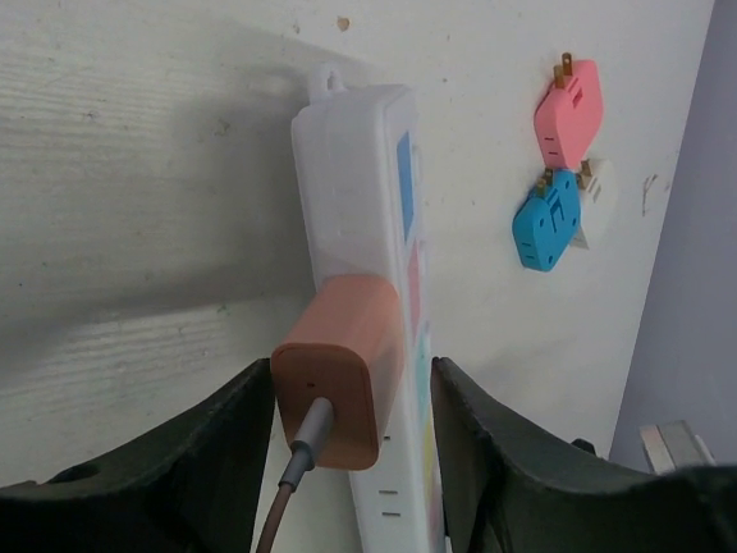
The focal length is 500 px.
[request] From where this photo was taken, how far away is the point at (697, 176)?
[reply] Around 24 inches
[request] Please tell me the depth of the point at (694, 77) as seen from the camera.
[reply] Around 22 inches
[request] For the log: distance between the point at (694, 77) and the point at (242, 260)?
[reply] Around 23 inches
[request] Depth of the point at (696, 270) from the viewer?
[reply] Around 24 inches
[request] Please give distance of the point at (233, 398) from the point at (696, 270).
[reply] Around 27 inches
